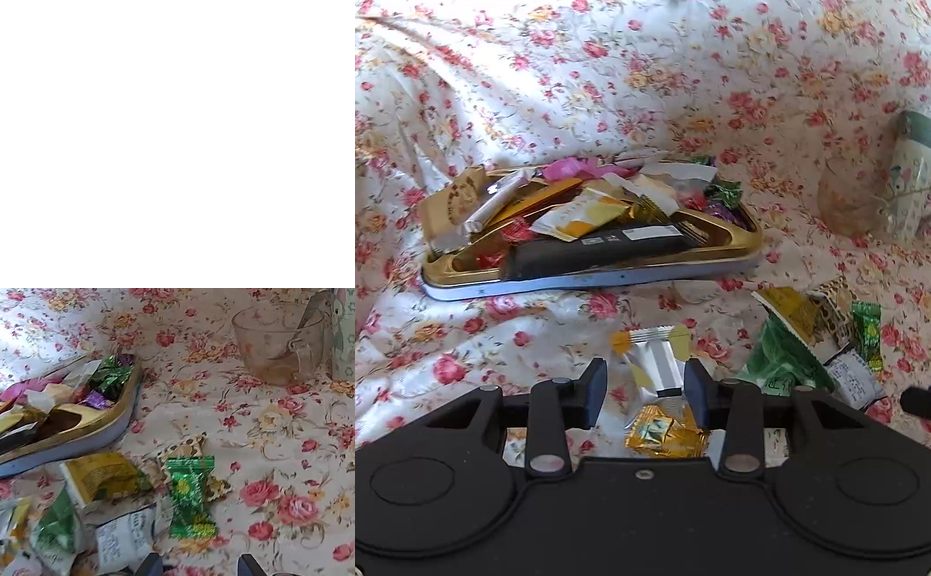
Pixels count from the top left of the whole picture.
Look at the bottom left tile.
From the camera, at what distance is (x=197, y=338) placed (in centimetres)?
45.2

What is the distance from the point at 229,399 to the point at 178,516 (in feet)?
0.53

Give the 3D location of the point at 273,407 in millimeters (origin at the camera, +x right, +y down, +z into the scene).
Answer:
(90, -25, 301)

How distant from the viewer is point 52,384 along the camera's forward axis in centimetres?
37.8

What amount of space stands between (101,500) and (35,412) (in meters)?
0.15

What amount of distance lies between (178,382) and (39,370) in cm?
25.5

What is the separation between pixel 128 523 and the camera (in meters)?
0.20

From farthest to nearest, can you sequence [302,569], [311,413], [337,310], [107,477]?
[337,310] → [311,413] → [107,477] → [302,569]

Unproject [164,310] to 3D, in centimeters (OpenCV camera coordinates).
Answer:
(-2.0, -16.4, 42.0)

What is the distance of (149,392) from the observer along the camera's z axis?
388 millimetres

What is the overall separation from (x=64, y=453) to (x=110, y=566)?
15.6 cm

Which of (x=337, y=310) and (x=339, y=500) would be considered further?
(x=337, y=310)

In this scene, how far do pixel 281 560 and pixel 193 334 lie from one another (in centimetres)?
34.8

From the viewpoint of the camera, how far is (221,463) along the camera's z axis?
0.863 ft

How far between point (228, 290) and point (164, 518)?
299 millimetres

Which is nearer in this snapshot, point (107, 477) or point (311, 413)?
point (107, 477)

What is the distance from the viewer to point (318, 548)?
0.578 ft

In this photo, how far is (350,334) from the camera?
11.97 inches

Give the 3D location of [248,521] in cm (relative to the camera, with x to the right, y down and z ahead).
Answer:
(4.8, 6.0, 21.0)

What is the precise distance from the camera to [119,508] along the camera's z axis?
0.25 meters

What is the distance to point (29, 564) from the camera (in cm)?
21.4

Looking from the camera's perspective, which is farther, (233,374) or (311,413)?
(233,374)

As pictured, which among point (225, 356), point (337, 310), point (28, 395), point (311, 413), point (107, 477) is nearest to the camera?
point (107, 477)
